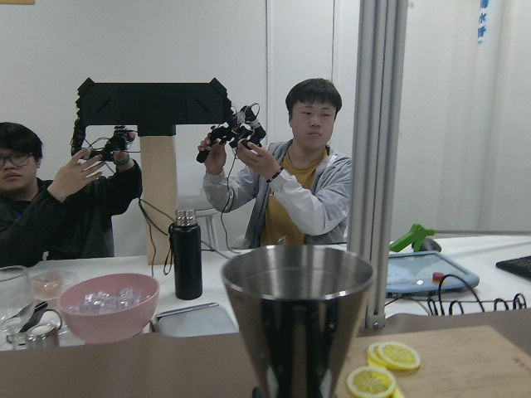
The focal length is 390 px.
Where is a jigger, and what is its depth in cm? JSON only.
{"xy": [294, 348], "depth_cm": 16.6}
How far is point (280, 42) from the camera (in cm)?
237.6
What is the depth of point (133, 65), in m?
2.262
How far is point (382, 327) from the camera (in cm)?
62.7
